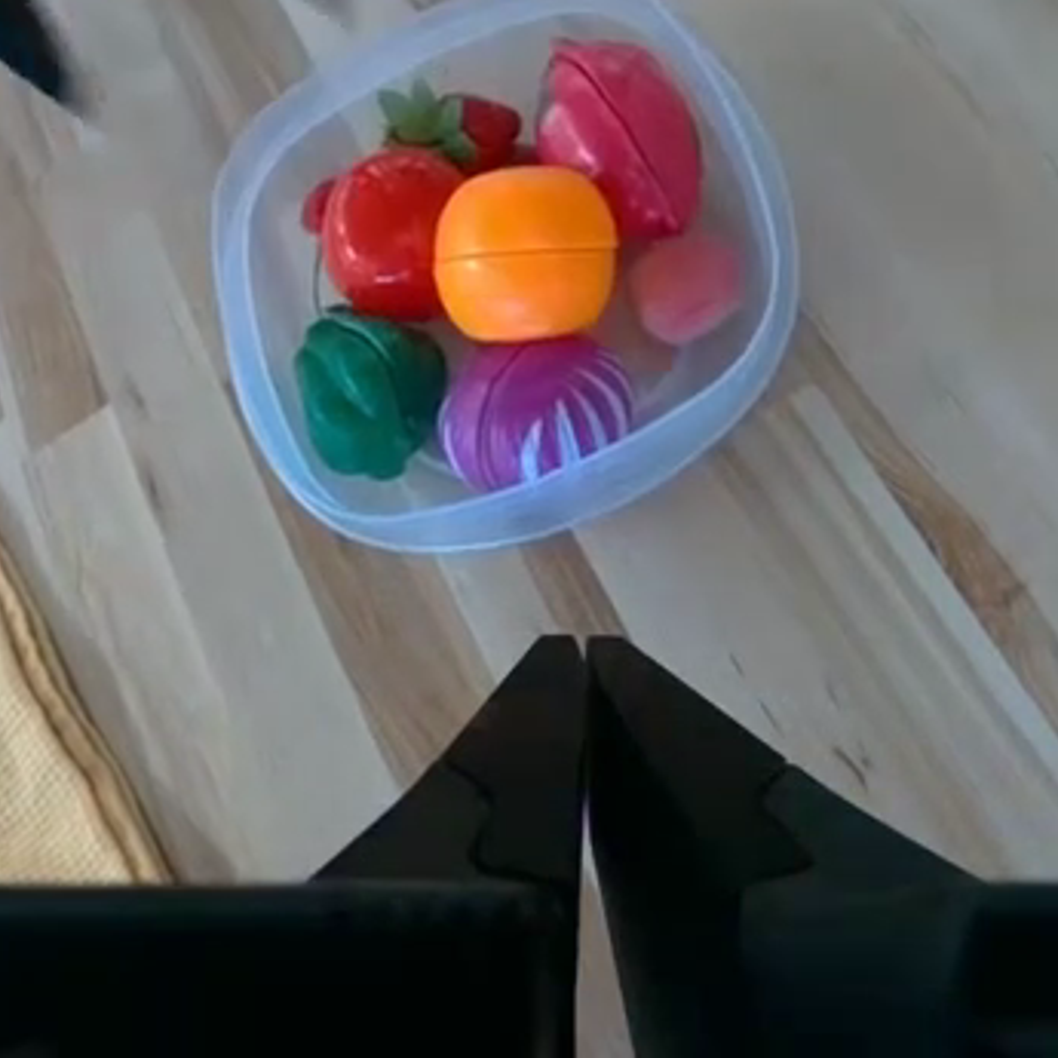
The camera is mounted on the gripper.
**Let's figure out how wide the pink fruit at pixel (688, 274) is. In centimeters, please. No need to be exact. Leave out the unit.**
3

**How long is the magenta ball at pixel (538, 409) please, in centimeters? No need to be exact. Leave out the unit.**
6

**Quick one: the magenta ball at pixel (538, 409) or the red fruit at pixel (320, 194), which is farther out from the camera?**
red fruit

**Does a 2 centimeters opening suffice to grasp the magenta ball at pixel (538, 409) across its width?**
No

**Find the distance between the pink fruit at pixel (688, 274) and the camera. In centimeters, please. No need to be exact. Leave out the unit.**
29

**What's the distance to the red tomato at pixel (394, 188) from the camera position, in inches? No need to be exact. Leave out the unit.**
12

